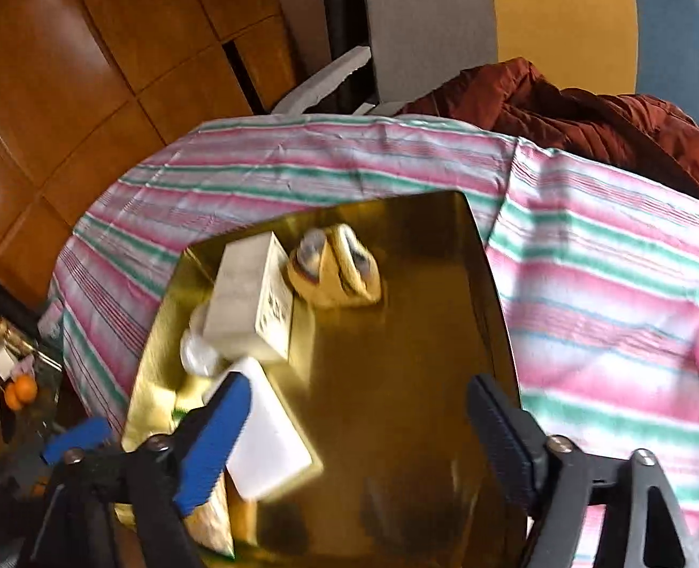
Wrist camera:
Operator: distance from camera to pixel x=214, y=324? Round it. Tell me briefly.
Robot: The distance between the lens and pixel x=214, y=324 is 0.23 m.
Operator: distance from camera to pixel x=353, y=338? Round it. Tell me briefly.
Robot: The distance between the lens and pixel x=353, y=338 is 0.25 m.
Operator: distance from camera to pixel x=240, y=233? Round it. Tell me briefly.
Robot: The distance between the lens and pixel x=240, y=233 is 0.29 m.
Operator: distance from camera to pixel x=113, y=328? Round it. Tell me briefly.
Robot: The distance between the lens and pixel x=113, y=328 is 0.36 m.
